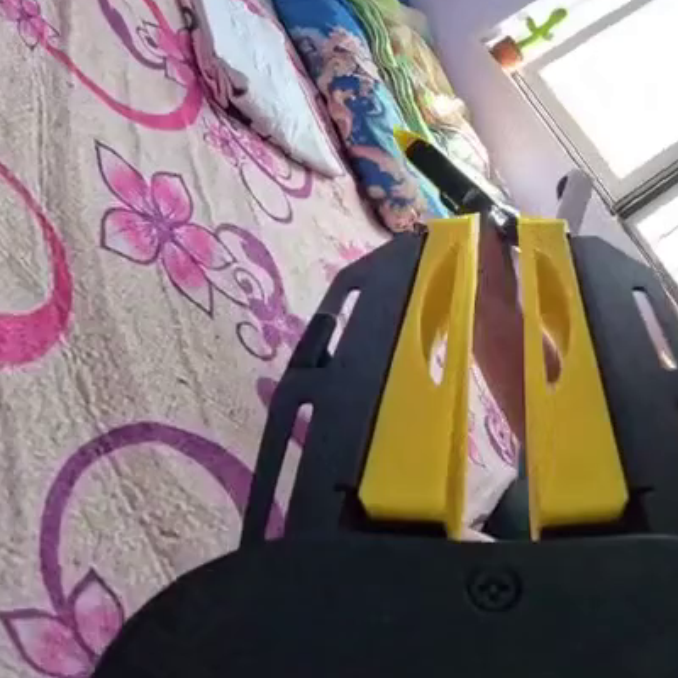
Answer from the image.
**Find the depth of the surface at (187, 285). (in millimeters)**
Roughly 335 mm.

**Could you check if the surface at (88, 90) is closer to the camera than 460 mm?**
Yes.

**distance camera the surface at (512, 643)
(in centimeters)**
I'd say 4.8 cm.

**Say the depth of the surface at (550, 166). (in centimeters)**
Approximately 131.3 cm.

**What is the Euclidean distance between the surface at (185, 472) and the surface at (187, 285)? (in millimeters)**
My estimate is 138 mm.

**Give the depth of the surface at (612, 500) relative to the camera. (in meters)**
About 0.061 m.

